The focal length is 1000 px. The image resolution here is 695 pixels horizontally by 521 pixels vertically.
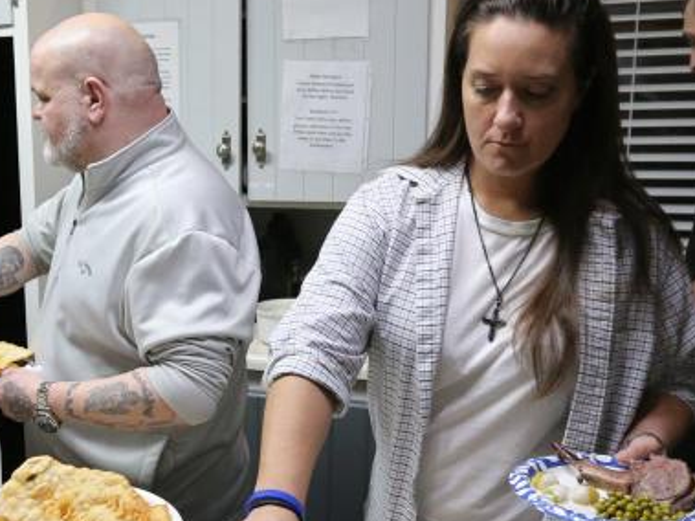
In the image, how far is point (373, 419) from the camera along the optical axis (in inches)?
54.3

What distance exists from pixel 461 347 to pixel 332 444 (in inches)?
46.8

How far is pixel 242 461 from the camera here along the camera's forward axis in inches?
68.5

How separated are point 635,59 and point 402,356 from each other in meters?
1.80

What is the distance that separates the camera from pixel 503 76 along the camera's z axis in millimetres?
1223

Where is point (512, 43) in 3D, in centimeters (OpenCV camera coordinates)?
(19, -25, 122)

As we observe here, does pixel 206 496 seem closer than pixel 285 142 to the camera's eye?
Yes

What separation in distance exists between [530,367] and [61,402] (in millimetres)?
696

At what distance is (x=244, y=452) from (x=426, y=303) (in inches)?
25.0

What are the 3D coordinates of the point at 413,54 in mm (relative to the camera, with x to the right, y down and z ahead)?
(169, -538, 2741)

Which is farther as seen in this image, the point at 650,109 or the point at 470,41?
the point at 650,109

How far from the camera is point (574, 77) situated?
4.13 ft

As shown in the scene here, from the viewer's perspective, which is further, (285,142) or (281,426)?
(285,142)

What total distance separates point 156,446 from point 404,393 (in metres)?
0.48

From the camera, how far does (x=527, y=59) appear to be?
1.21 meters

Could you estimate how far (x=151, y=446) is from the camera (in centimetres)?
155

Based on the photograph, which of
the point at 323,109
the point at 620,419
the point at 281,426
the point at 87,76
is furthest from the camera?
the point at 323,109

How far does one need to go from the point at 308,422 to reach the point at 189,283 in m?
0.44

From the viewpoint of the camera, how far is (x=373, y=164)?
110 inches

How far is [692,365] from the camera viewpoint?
1.40 m

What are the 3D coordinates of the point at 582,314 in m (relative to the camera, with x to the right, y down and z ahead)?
(0.29, 0.07, 1.28)

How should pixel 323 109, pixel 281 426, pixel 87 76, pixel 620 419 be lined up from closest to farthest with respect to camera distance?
pixel 281 426 < pixel 620 419 < pixel 87 76 < pixel 323 109

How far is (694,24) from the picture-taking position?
2195 mm
